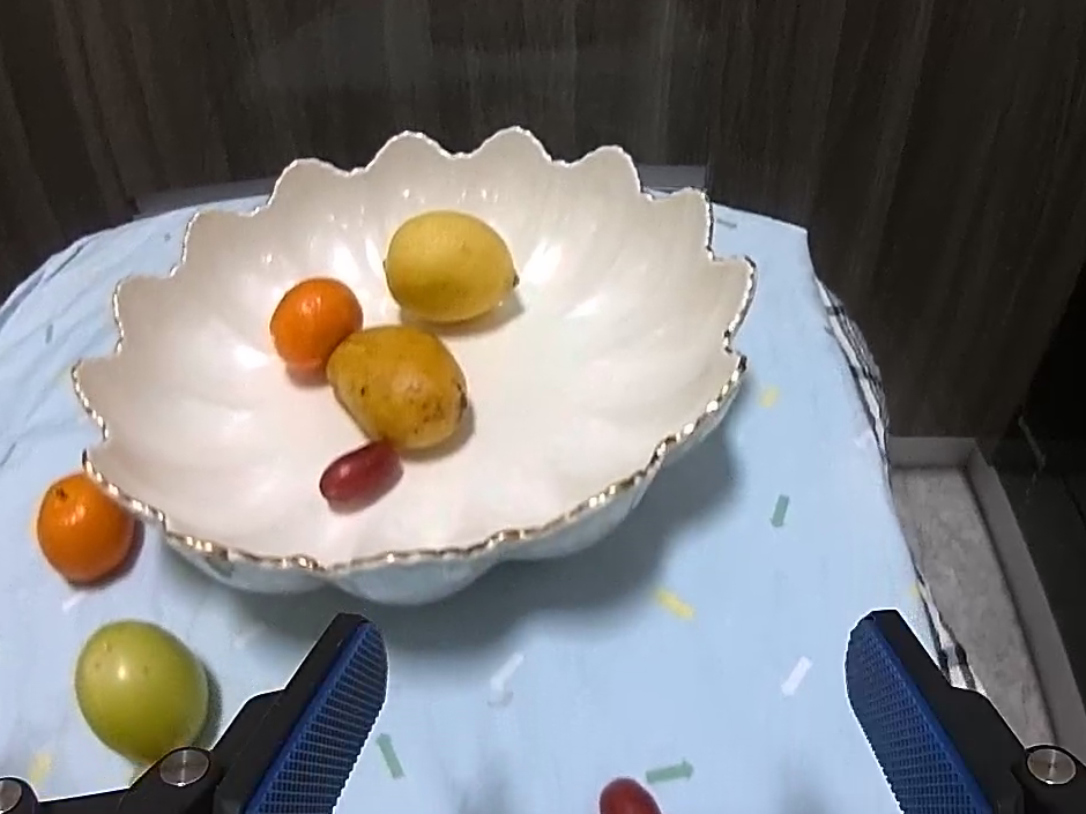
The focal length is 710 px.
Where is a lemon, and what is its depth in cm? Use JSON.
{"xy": [446, 259], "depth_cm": 31.4}
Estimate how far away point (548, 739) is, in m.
0.211
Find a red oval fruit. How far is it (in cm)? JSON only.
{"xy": [626, 806], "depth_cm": 18.6}
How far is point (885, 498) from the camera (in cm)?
27.1
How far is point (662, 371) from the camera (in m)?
0.301
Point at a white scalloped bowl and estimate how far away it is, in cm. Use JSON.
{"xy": [614, 364], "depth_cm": 32.5}
